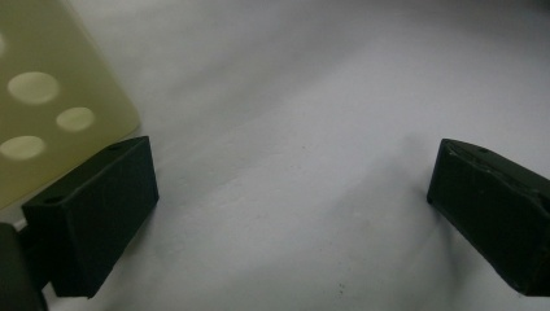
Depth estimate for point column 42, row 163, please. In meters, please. 0.085 m
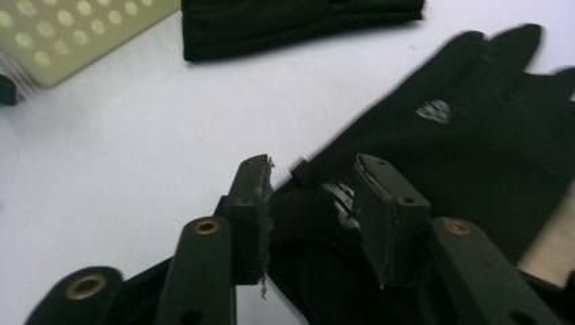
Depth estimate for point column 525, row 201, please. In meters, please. 0.123 m
